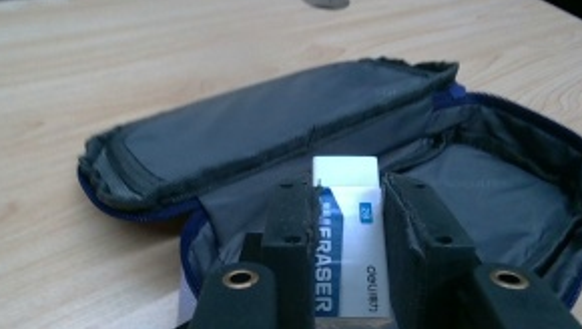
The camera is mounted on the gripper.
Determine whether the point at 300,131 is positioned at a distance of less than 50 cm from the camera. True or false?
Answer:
true
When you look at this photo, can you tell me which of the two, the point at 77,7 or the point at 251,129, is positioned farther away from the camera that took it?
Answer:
the point at 77,7
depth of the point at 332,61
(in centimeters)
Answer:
35.6 cm
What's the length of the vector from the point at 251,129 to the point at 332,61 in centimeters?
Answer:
15.9 cm
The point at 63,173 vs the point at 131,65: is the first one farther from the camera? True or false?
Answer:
false
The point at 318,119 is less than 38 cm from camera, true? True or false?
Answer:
true
